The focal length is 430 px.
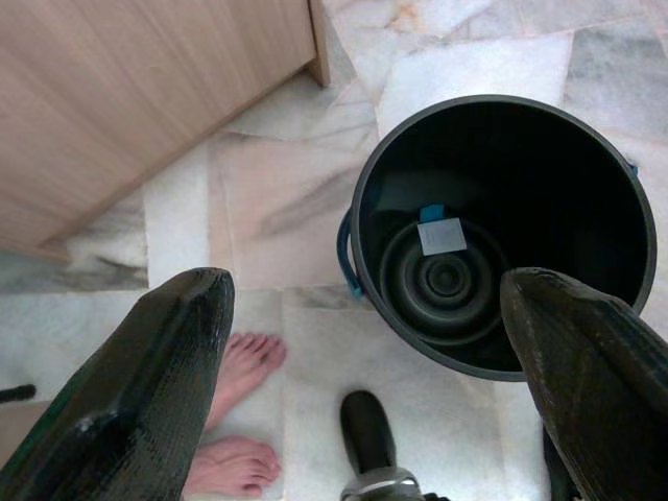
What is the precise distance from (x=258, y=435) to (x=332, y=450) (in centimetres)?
11.5

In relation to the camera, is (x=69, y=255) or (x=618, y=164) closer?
(x=618, y=164)

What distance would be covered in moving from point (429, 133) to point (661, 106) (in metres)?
0.565

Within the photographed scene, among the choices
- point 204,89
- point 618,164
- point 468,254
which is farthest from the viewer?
point 468,254

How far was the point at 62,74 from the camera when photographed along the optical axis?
459 mm

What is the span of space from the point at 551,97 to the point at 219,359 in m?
0.846

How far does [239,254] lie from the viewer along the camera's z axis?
2.360 feet

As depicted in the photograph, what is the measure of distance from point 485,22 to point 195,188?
2.087 ft

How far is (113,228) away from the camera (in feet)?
2.444

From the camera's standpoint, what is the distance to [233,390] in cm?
63.1

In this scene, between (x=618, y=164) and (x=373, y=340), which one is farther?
(x=373, y=340)

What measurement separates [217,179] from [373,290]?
0.463 meters

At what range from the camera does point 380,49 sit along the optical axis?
0.802m

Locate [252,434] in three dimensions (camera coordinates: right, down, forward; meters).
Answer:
(-0.128, 0.279, 0.645)

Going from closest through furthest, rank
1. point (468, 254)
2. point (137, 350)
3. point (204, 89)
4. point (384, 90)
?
point (137, 350)
point (204, 89)
point (468, 254)
point (384, 90)

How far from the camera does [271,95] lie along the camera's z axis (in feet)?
2.585

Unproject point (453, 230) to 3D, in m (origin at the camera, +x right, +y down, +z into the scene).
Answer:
(0.193, -0.037, 0.689)

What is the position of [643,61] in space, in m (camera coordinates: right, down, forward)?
(0.569, -0.354, 0.769)

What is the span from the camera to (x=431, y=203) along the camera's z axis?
674 mm

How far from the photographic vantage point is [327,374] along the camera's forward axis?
66.1 cm

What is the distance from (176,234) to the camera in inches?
28.94

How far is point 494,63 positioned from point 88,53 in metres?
0.670

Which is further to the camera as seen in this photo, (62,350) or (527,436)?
(62,350)
